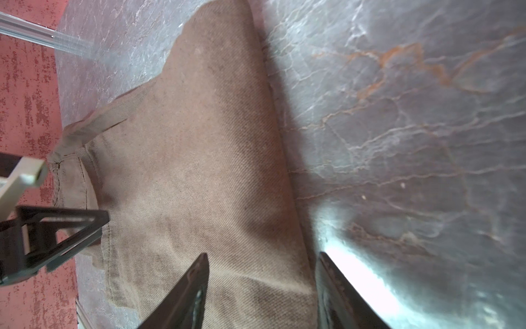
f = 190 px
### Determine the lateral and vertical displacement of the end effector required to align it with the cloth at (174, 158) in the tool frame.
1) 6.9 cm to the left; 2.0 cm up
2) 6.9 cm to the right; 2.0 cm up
1) 6.9 cm to the left; 2.0 cm up

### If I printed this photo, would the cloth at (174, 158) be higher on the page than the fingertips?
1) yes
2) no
1) yes

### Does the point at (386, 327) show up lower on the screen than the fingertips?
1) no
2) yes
2) yes

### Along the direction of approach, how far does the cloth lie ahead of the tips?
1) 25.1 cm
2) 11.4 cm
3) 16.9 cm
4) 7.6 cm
4) 7.6 cm

